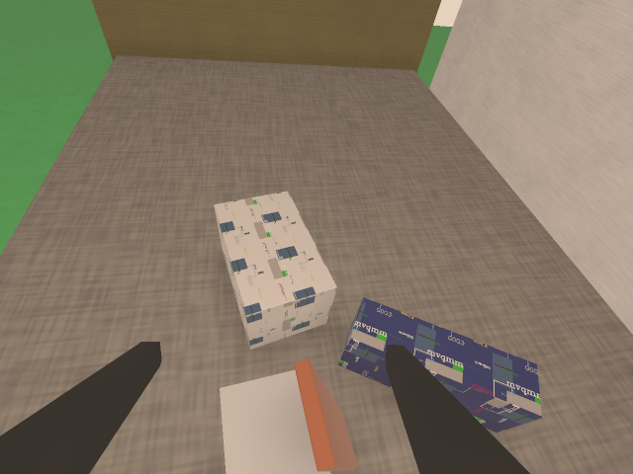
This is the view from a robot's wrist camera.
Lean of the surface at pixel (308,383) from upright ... 75°
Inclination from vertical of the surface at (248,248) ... 90°
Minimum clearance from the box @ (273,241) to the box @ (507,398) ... 2.6 centimeters
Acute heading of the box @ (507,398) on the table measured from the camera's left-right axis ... 21°
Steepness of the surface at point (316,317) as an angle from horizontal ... 90°
